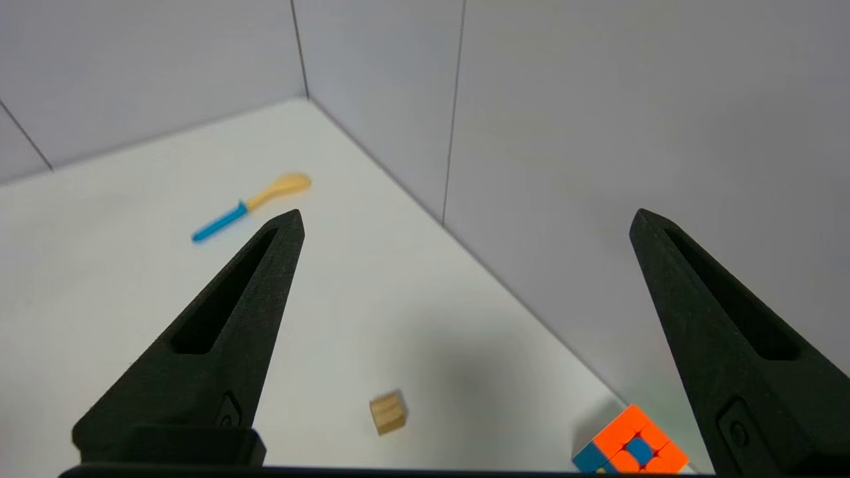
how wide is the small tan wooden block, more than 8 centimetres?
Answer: No.
